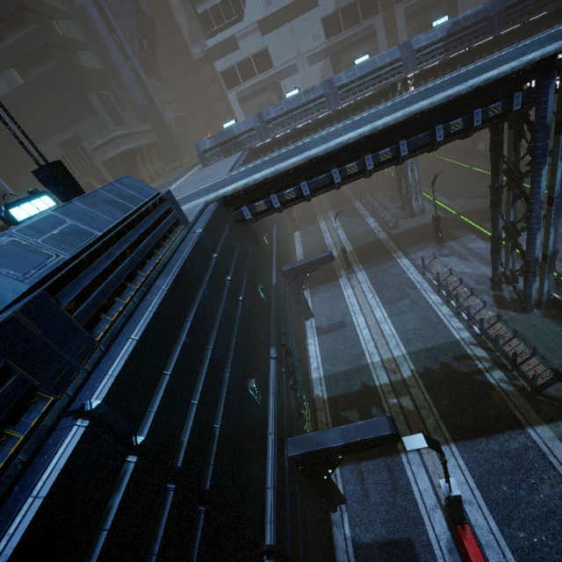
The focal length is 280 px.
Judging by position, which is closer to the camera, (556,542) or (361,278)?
(556,542)

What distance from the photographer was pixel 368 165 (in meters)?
11.1

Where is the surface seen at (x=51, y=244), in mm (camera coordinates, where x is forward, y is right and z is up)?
(4613, -3770, 598)

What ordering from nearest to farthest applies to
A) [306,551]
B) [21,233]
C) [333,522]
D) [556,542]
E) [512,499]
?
[21,233], [306,551], [556,542], [512,499], [333,522]

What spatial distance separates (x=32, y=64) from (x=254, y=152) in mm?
25388

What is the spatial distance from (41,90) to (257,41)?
91.9 ft

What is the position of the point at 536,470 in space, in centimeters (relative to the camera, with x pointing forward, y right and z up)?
(1029, 934, -693)

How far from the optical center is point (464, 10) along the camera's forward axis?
1516 inches

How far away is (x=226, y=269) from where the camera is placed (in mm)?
9594

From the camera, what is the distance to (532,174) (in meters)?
11.5

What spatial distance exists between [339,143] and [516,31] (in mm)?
22343

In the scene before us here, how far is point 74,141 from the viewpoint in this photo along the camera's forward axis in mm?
31328

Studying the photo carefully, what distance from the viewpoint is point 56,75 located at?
28.3m

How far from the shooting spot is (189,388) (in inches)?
219

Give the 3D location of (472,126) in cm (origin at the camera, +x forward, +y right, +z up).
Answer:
(1046, 714, 577)

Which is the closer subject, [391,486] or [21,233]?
[21,233]

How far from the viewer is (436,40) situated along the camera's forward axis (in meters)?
20.3

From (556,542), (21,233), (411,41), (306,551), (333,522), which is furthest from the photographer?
(411,41)

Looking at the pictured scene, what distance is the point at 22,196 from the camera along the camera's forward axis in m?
31.5

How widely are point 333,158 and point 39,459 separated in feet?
36.8

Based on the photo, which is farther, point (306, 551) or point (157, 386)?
point (306, 551)

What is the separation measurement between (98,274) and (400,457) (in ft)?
44.5

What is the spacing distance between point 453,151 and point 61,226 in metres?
47.9
